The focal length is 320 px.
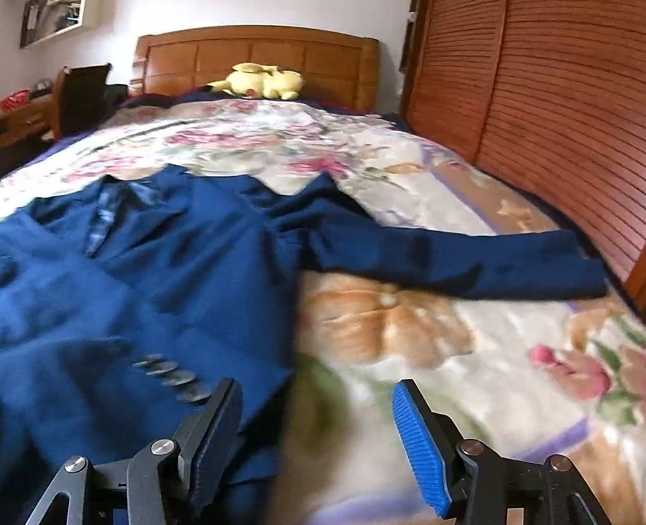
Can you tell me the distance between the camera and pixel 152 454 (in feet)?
0.20

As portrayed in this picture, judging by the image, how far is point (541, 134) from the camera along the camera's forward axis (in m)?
0.58

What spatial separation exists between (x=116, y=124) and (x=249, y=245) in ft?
4.13

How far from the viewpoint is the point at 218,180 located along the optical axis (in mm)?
428

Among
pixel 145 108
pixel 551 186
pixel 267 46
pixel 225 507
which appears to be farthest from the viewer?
pixel 267 46

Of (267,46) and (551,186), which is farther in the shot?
(267,46)

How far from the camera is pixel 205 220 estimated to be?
339mm

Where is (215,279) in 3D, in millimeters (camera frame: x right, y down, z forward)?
(-89, 13, 255)

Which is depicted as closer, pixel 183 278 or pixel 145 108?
pixel 183 278

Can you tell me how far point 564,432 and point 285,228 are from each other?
30.9 centimetres

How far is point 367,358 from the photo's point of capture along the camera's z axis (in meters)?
0.23

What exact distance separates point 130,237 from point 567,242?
55.1 centimetres

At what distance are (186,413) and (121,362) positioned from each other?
0.07m

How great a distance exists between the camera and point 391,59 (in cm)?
155.9

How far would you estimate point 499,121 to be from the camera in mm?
734

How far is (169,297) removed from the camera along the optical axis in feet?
0.76

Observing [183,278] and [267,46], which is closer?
[183,278]

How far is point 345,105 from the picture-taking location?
1.60m

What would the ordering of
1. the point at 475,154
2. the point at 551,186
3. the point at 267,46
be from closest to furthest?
the point at 551,186 → the point at 475,154 → the point at 267,46

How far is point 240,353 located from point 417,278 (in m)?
0.18

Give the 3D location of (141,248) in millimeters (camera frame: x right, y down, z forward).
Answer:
(-189, -20, 295)

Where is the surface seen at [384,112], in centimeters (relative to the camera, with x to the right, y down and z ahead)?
(36.1, -88.9, 170.2)

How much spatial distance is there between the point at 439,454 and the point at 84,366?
19.6 cm
